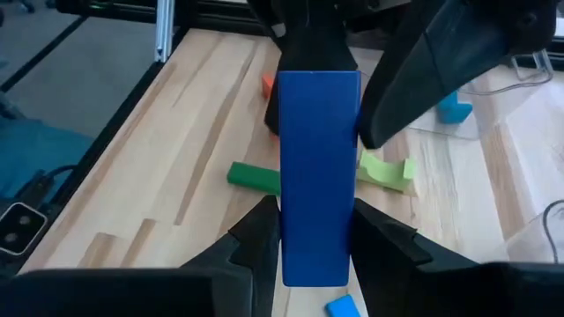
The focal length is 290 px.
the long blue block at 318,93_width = 0.9 in
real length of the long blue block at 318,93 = 2.9 in
